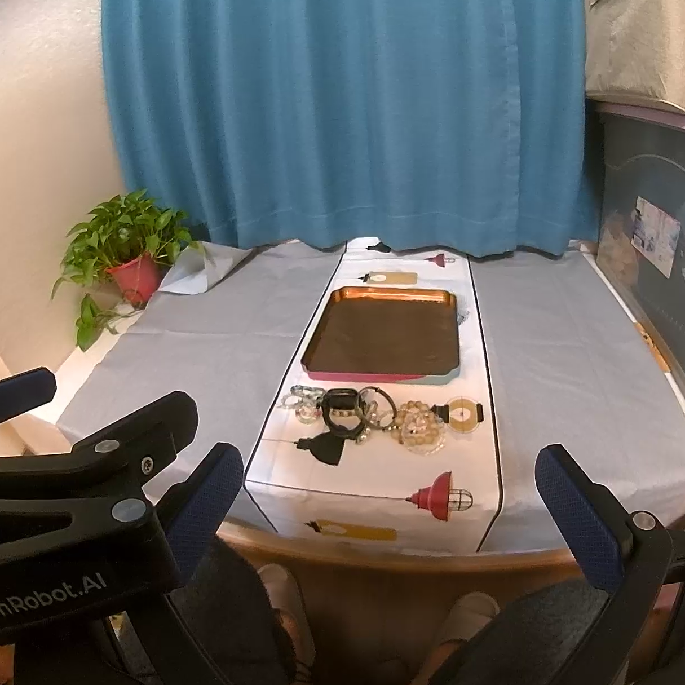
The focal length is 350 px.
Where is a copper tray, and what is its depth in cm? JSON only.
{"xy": [372, 334], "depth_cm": 61.7}
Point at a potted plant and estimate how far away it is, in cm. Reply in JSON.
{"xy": [131, 237], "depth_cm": 65.5}
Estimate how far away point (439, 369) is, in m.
0.535
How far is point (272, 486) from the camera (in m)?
0.392
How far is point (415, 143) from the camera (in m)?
0.672
